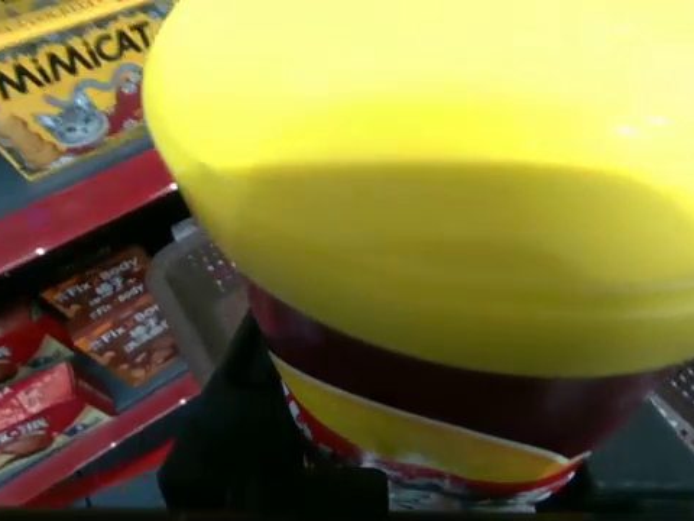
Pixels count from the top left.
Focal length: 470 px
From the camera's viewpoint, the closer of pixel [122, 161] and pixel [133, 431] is pixel [122, 161].
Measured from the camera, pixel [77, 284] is 64 centimeters away.
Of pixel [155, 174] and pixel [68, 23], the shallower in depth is pixel [68, 23].
